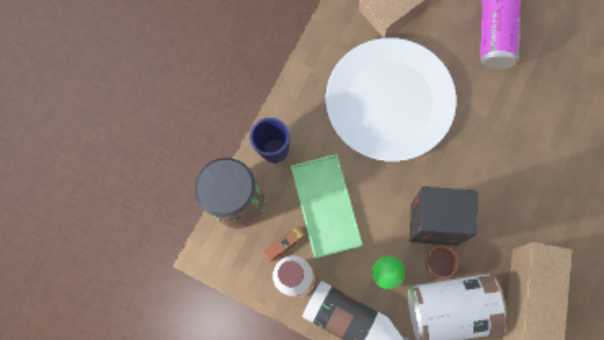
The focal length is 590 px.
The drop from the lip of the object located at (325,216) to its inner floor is 0.8cm.
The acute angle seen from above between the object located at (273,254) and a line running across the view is 36°.
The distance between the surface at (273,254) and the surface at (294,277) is 11.8cm.
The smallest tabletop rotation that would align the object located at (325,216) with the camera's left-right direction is 76°.
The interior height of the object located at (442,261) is 2.5cm.
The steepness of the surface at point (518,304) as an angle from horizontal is 89°.
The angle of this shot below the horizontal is 76°.
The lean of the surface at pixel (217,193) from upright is 90°.
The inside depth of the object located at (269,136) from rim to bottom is 6.8cm.
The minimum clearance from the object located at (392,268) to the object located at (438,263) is 2.9cm.
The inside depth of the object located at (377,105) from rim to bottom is 1.0cm.
